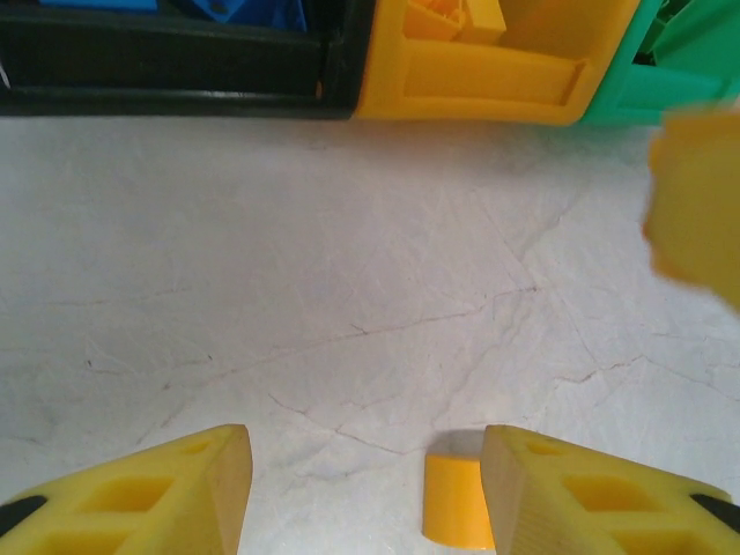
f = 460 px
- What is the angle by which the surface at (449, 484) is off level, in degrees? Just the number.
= 56
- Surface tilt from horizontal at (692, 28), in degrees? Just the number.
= 87
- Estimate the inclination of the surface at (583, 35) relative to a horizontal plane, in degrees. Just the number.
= 89
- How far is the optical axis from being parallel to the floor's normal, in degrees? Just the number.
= 27
